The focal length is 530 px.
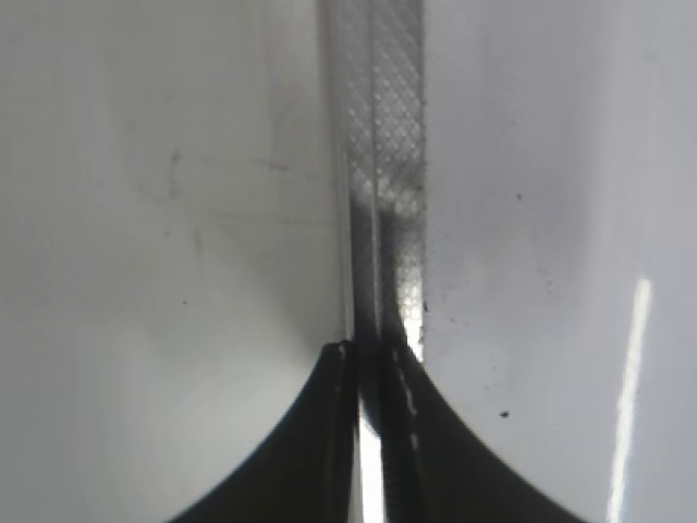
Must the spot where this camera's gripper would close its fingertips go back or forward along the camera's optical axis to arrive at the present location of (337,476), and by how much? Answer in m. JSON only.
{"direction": "back", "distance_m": 0.046}

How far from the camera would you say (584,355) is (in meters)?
0.126

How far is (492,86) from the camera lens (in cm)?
10.5

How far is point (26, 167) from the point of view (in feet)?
0.342

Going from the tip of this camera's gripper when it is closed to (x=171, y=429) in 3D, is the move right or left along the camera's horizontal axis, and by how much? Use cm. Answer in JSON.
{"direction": "left", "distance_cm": 4.4}

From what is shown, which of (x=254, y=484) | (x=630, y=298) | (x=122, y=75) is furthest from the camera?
(x=630, y=298)

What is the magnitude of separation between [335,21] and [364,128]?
0.020 m

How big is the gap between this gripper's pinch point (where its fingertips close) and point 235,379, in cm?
2.9

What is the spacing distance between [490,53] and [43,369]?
0.373 ft

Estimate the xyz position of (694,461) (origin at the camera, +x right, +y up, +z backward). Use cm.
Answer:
(9.2, -5.8, -14.3)

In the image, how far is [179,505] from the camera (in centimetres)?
13.1

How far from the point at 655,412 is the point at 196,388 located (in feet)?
0.364

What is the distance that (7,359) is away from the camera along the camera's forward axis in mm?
115

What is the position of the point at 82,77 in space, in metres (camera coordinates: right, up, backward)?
(-0.050, 0.031, -0.101)

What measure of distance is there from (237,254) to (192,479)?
0.191 feet

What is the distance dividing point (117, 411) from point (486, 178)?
0.096 meters

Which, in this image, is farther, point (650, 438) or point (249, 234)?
point (650, 438)

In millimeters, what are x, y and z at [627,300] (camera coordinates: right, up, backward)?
(64, -13, -125)

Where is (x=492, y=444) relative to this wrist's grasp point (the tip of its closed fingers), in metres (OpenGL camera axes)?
(0.032, -0.013, -0.010)

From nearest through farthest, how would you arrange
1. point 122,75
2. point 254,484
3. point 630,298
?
1. point 254,484
2. point 122,75
3. point 630,298

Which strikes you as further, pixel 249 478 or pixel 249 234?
pixel 249 234

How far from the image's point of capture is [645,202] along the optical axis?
4.67 inches

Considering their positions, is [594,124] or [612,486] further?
[612,486]

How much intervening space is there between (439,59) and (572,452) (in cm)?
10.0

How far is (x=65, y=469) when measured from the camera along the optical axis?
0.409 feet

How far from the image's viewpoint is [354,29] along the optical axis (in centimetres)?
10.0

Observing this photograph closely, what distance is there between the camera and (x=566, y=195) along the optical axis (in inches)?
4.51
